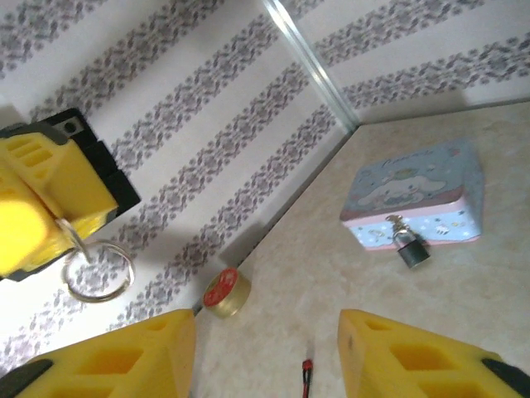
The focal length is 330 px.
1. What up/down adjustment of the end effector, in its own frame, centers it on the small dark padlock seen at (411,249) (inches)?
6.8 down
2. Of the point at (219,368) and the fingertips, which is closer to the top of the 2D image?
the fingertips
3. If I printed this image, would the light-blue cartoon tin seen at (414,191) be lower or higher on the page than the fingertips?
higher
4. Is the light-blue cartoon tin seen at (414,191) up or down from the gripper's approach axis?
down
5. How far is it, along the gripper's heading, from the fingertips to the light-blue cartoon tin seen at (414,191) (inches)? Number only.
12.9
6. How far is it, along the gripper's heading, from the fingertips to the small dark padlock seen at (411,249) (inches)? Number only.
11.6
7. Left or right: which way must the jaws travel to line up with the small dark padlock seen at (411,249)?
right
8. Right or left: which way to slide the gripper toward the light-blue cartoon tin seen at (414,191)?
right
